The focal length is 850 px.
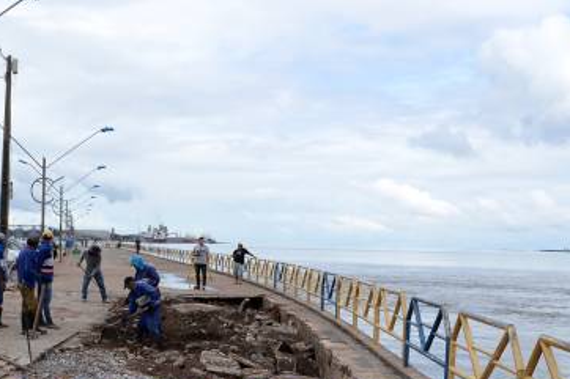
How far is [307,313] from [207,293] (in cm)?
633

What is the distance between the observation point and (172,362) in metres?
14.7

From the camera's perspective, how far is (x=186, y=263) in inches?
2471

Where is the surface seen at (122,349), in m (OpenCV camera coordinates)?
(-2.95, 2.91, 14.97)

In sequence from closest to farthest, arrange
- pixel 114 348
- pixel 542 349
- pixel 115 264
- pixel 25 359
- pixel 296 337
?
pixel 542 349, pixel 25 359, pixel 114 348, pixel 296 337, pixel 115 264

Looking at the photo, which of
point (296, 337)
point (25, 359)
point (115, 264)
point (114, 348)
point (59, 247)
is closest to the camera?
point (25, 359)

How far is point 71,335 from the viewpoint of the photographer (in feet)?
49.3

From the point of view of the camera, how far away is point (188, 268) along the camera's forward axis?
5329 cm

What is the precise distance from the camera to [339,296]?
20392mm

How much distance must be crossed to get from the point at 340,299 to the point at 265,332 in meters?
2.07

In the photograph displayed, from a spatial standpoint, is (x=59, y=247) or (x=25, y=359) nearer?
(x=25, y=359)

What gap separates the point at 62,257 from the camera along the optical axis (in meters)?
62.8

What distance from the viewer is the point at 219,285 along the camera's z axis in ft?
110

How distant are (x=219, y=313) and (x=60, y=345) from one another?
338 inches

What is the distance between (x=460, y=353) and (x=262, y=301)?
7422 mm

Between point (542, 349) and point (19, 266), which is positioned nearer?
point (542, 349)

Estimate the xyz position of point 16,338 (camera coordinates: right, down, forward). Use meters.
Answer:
(-4.61, 2.57, 14.04)

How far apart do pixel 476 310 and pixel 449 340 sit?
102ft

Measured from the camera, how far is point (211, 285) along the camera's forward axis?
33.3 meters

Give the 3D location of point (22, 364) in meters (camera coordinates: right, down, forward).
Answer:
(-3.66, 2.44, 11.41)

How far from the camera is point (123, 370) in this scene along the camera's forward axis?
12.7 m

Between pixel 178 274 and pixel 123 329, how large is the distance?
30.3 meters
